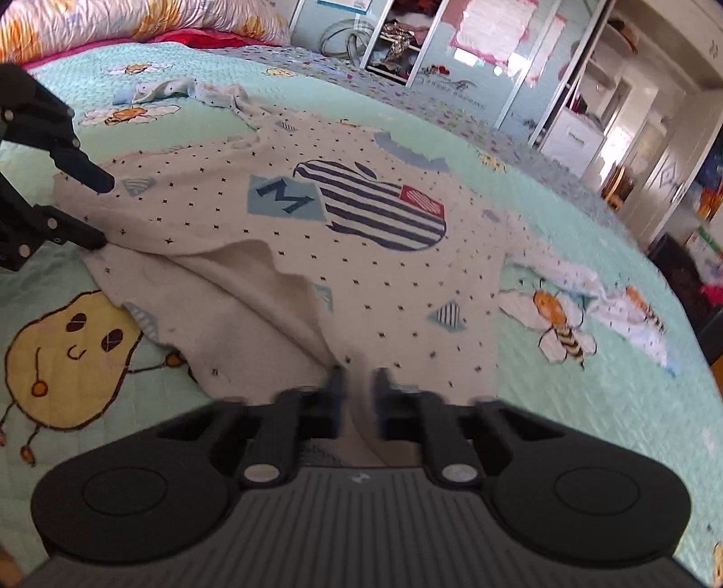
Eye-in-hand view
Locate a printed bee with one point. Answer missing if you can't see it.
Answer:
<561, 326>
